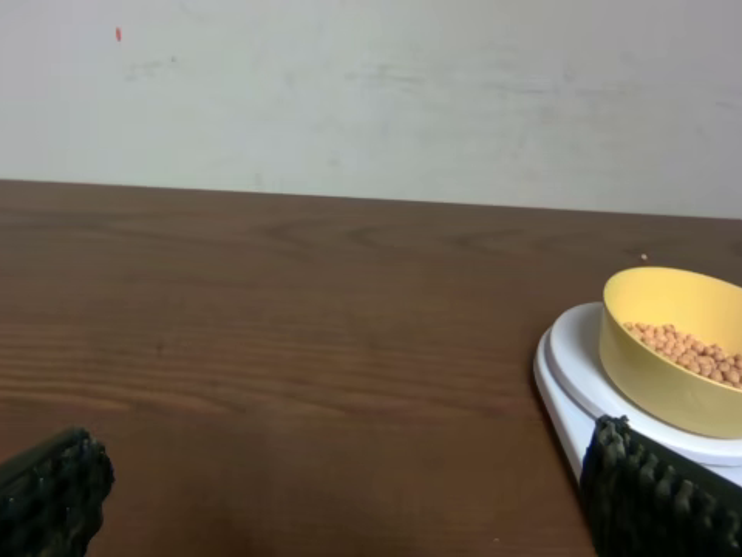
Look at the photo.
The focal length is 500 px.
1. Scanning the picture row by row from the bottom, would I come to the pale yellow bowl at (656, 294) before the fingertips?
No.
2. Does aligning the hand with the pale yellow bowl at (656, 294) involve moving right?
Yes.
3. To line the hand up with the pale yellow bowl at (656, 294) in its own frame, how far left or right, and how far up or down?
Right by 210 millimeters; down by 87 millimeters.
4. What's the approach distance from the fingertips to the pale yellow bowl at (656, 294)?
231 millimeters.
